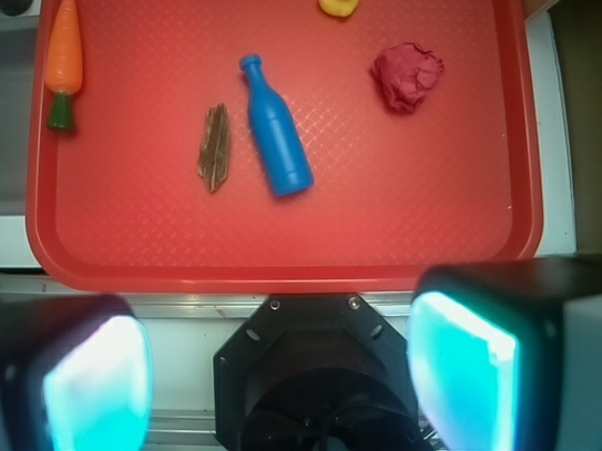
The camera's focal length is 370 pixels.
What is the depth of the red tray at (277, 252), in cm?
30.9
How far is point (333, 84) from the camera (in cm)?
30.9
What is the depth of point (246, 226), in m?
0.297
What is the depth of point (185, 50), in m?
0.311
